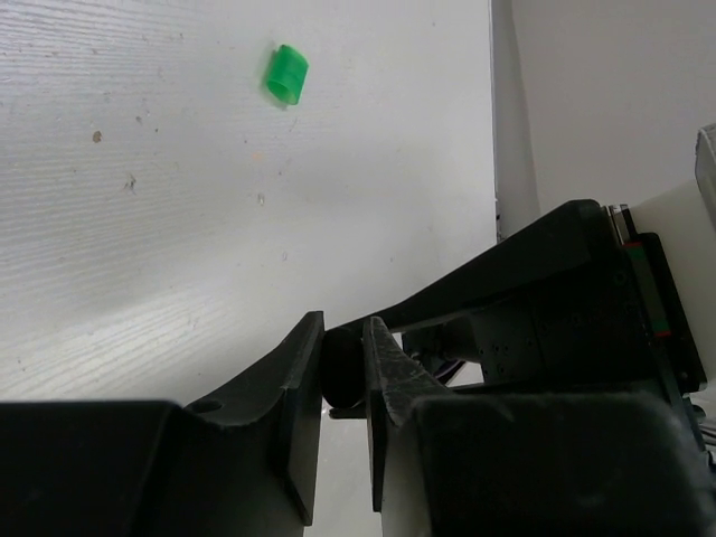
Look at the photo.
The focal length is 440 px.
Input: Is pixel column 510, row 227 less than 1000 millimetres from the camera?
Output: yes
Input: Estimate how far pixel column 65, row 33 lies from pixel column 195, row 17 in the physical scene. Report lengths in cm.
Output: 7.5 centimetres
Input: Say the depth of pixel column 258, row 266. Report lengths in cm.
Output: 30.5 centimetres
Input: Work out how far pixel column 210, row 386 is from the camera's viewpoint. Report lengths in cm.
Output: 28.0 centimetres
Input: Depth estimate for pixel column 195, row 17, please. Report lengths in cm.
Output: 25.1 centimetres
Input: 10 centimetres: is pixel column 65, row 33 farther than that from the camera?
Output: yes
